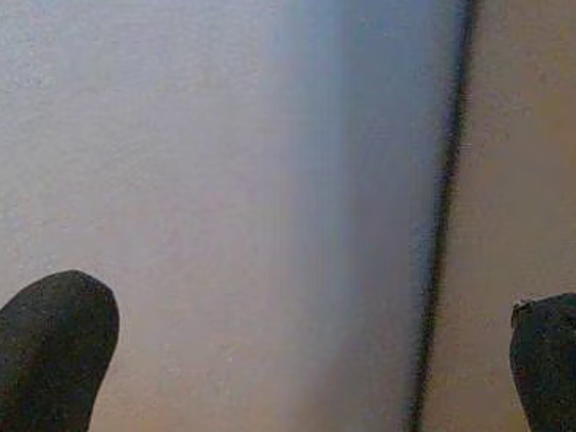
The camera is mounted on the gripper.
| lens-to-spot at pixel column 29, row 85 distance (centimeters) | 18.3 |
| larger camera distance the spot at pixel column 198, row 213 or the spot at pixel column 461, row 191 | spot at pixel column 461, row 191 |
| the spot at pixel column 329, row 115 → the spot at pixel column 29, row 85 length (centimeters) | 13.8 |
| range to the spot at pixel column 329, row 115 (centimeters) | 28.6 |
| the spot at pixel column 420, row 429 z distance from camera (centimeters) | 55.0 |
| the spot at pixel column 216, row 96 depth value (centimeters) | 23.5 |
| 3D dist the spot at pixel column 198, row 213 to the spot at pixel column 420, row 429 (centimeters) | 38.0 |
| Distance (the spot at pixel column 461, row 191, the spot at pixel column 210, row 150) (centimeters) | 19.9 |
